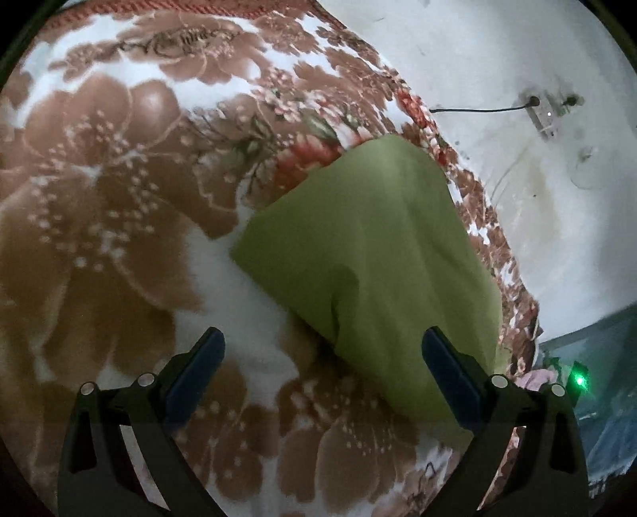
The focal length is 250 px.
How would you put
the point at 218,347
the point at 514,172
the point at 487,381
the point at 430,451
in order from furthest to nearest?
the point at 514,172 → the point at 430,451 → the point at 218,347 → the point at 487,381

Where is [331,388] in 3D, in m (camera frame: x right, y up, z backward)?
(0.006, -0.091, -0.163)

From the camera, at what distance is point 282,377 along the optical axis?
14.1 cm

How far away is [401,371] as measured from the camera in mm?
167

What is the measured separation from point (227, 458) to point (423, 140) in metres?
0.710

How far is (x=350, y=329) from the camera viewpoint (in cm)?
15.4

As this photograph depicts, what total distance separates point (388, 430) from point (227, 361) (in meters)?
0.164

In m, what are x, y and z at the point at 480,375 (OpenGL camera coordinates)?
(0.057, -0.041, -0.070)

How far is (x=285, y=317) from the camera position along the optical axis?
15.8cm

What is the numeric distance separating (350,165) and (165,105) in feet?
0.559

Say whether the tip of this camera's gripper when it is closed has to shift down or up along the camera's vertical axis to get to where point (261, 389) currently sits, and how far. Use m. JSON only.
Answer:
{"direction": "down", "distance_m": 0.040}

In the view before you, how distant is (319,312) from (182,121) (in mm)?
177

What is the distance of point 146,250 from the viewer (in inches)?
4.21

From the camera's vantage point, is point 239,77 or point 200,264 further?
point 239,77

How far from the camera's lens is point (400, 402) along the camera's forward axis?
0.170 meters

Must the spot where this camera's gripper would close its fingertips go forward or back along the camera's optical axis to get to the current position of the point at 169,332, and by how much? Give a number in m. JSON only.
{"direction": "back", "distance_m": 0.026}

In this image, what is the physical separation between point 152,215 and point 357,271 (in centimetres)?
13.4

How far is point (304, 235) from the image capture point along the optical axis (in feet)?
0.501

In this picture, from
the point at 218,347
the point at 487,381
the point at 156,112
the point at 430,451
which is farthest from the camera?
the point at 430,451

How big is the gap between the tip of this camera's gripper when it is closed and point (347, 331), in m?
0.029

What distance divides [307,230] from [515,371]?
3.841 ft

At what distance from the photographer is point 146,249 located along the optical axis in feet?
0.352

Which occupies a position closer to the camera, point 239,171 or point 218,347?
point 218,347

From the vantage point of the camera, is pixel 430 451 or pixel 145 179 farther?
pixel 430 451

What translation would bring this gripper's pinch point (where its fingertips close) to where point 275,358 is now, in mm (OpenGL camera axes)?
(-30, -24, -13)

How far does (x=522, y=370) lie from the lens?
79.3cm

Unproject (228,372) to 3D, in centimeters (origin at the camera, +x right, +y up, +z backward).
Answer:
(-5.3, -6.0, -12.0)
